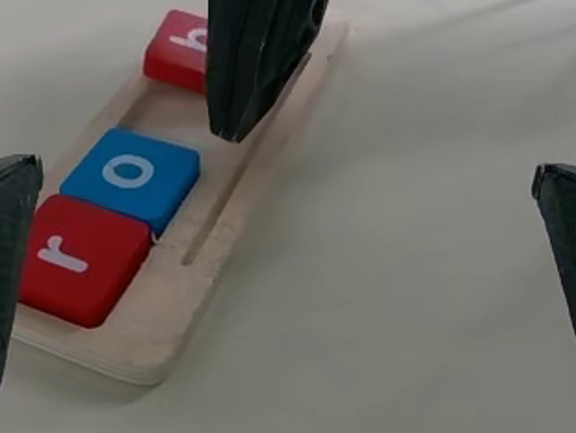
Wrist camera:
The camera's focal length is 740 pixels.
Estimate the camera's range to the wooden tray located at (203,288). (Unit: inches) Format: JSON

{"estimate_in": 6.8}

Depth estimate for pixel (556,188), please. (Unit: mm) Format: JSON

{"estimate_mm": 101}

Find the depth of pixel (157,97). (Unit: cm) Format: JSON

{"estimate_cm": 21.9}

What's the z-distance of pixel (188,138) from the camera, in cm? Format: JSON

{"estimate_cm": 20.5}

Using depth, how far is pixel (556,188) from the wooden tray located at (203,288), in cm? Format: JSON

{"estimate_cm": 9.3}

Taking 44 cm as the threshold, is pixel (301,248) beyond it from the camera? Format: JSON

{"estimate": false}

